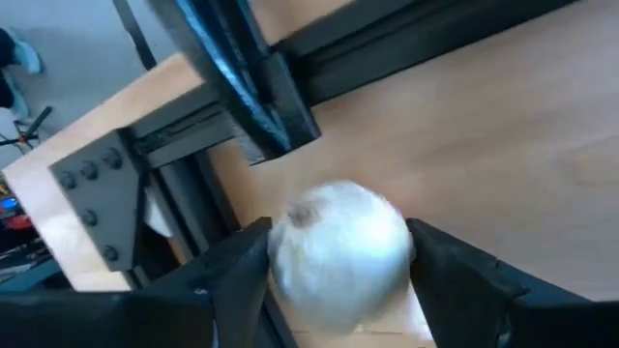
- How far is the dark frame rail at 246,78 from me, looking through this camera?
- 8.3 centimeters
- How far does the whitish garlic bulb at 340,247 lie from the point of view of this shot?
- 8.3 centimeters
- From this vantage point, how far off is the surface at 281,325?
- 15.6 centimeters
- Please tell me the depth of the surface at 409,89 as seen from the camera.
- 9.7 centimeters
- From the camera, how far is the surface at 168,304?
- 4.4 centimeters
